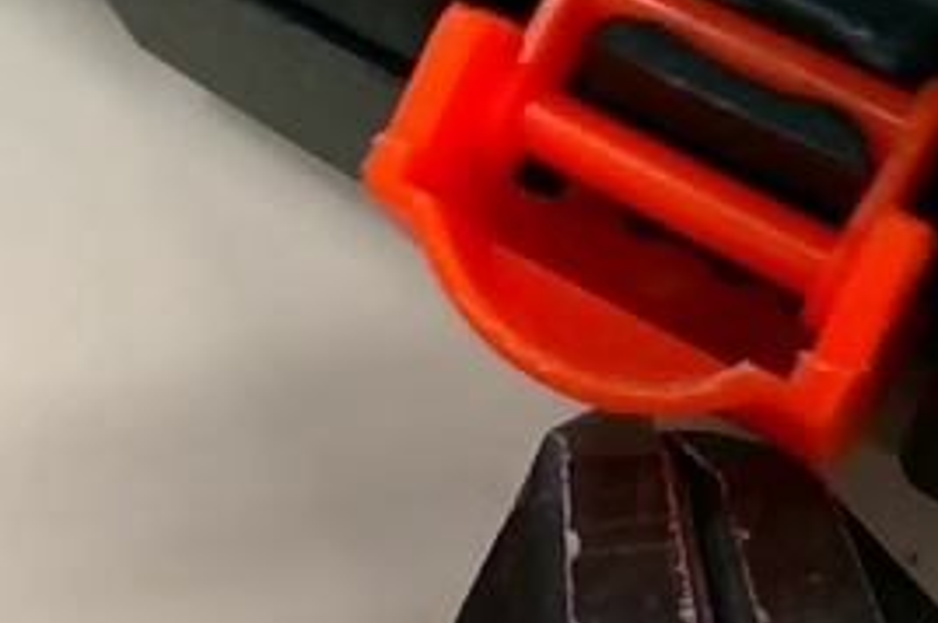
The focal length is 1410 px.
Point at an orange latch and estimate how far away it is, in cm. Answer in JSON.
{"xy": [631, 271], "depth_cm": 7.9}
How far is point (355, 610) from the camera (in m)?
0.102
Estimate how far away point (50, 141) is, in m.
0.127
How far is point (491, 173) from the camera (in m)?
0.076
